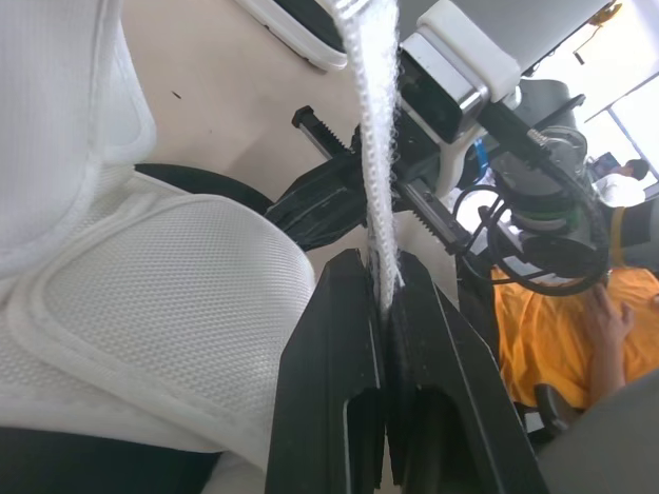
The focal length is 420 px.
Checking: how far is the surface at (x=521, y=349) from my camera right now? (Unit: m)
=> 0.904
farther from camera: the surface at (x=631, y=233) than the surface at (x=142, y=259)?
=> Yes
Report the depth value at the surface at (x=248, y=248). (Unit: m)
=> 0.125
